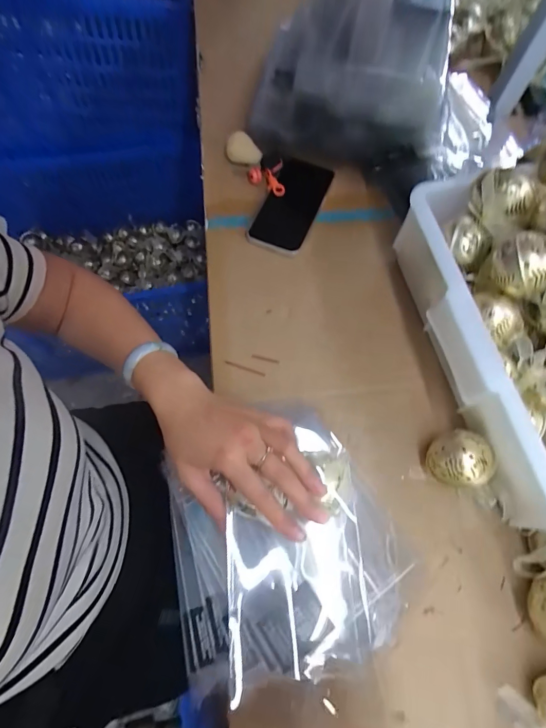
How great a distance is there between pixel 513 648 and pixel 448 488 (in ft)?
0.457

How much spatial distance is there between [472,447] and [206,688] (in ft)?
1.030

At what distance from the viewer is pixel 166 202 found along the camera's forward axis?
1.183 metres

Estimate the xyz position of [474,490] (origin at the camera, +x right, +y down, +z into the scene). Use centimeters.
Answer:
(19.6, 12.3, 37.3)

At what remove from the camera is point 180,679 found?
0.450m

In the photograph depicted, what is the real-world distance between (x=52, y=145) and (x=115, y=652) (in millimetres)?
1157

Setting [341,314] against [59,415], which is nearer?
[59,415]

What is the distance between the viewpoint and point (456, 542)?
36.7 cm

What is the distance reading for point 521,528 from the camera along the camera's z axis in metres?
0.357

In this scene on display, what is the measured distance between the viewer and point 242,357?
43.1 cm

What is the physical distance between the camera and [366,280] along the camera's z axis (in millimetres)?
473

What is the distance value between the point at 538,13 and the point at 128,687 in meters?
0.971

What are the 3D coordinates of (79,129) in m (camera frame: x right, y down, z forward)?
(-0.501, -0.606, 0.994)

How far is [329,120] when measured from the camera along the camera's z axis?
44.5 cm

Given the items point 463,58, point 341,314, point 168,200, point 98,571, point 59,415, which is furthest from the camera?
point 168,200

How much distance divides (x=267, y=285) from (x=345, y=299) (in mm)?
96

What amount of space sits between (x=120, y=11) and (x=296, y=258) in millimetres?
718

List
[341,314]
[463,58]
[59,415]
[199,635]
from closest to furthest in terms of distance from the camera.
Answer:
[59,415]
[199,635]
[341,314]
[463,58]

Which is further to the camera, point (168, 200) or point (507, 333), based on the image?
point (168, 200)

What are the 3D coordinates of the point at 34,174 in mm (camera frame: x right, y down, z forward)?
(-662, -526, 1067)

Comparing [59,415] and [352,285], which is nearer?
[59,415]

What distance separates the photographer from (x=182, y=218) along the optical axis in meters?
1.223

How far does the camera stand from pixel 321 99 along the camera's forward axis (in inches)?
16.69
